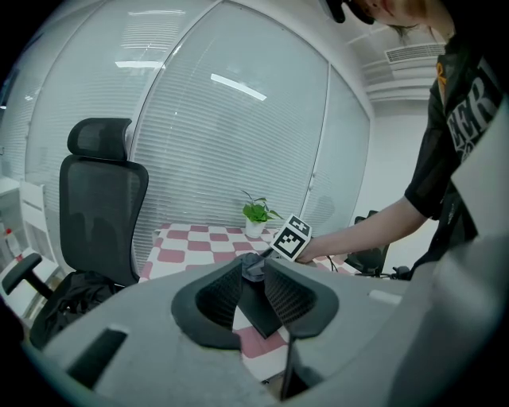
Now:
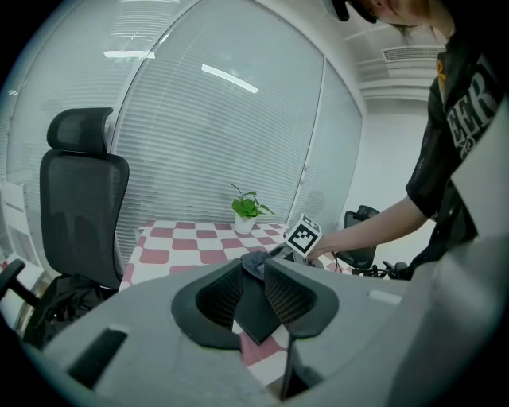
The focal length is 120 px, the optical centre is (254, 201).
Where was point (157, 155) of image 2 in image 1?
[173, 163]
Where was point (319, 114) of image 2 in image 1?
[326, 119]
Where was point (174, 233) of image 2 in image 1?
[189, 235]
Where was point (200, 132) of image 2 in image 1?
[212, 141]
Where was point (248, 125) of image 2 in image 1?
[257, 134]
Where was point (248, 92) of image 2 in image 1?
[257, 100]
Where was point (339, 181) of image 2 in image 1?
[349, 186]
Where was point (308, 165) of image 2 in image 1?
[316, 171]
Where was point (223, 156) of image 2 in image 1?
[235, 164]
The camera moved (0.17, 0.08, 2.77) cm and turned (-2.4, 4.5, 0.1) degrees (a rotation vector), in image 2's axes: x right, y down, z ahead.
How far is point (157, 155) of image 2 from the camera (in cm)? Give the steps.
Match in image 1: (173, 163)
Lens distortion: too large to triangulate
Estimated depth ~ 41.4 cm
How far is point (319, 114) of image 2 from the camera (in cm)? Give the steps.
Match in image 1: (326, 119)
Lens distortion: too large to triangulate
Estimated depth ~ 74.3 cm
